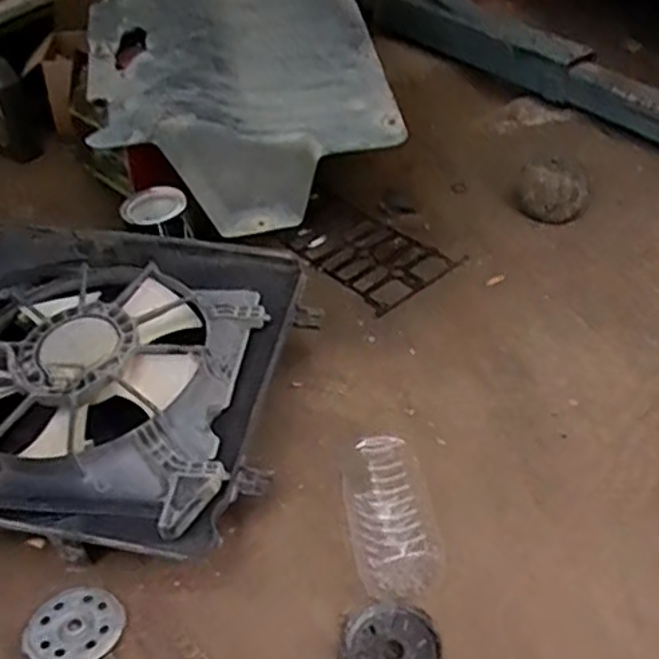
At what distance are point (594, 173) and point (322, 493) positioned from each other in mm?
860

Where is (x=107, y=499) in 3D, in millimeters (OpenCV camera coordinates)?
(-261, 200, 880)

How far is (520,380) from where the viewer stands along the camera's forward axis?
107.7cm

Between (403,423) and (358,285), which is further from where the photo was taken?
(358,285)

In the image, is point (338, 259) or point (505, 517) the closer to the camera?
point (505, 517)

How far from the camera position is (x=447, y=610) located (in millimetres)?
829

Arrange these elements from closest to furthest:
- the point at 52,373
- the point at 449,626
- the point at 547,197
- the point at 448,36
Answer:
the point at 449,626, the point at 52,373, the point at 547,197, the point at 448,36

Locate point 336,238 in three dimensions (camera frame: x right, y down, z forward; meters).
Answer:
(0.012, -0.161, 1.326)

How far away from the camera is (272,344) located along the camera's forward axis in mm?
1048

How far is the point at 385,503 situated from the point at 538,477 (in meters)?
0.229

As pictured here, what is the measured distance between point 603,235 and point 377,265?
0.392m

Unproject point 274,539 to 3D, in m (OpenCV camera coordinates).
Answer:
(-0.067, 0.255, 0.911)

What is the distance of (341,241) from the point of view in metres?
1.324

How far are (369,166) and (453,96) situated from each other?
36.1cm

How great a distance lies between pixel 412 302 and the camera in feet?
4.023

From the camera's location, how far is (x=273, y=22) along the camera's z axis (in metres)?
1.341

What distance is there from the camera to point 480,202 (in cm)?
139.8

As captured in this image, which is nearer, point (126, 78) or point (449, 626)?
point (449, 626)

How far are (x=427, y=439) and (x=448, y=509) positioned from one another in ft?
0.372

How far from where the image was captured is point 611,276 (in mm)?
1201

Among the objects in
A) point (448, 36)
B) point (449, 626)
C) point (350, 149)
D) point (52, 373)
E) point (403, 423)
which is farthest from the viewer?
point (448, 36)

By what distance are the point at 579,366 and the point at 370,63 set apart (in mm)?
627

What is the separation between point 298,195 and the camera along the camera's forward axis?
1208mm
